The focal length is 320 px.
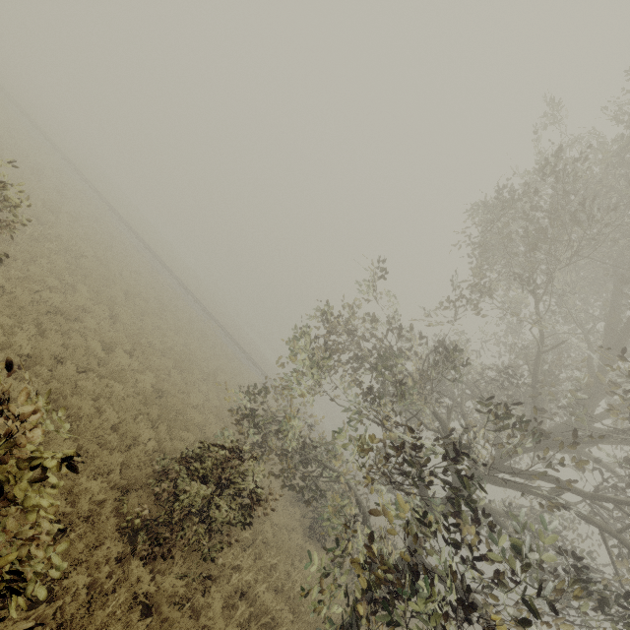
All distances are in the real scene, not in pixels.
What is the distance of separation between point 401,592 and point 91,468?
20.5 feet

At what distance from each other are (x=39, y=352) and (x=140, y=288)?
11.5 m

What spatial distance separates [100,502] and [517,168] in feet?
59.8

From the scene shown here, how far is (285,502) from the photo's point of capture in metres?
14.7

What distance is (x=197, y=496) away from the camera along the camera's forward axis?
6.34 m

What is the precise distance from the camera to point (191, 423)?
11242 mm

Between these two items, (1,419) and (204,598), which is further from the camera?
(204,598)

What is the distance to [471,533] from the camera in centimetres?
467

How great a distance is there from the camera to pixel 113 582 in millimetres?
5168

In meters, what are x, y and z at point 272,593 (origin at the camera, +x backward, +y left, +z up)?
(-8.05, 1.09, -7.11)

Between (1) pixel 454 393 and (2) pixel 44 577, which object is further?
(1) pixel 454 393

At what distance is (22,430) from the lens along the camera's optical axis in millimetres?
2732

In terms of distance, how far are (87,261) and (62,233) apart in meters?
1.98

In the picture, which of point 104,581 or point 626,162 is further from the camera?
point 626,162

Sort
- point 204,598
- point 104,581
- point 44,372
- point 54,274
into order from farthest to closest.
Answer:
1. point 54,274
2. point 44,372
3. point 204,598
4. point 104,581

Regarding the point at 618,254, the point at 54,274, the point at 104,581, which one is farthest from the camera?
the point at 54,274

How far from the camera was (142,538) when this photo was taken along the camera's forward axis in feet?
20.5

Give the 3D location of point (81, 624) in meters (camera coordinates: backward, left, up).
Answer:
(-4.39, 3.26, -4.31)

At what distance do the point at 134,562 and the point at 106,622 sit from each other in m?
1.24

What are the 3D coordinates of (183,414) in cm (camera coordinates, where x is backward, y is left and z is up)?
(-1209, 505, -384)

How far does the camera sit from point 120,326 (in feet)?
41.8
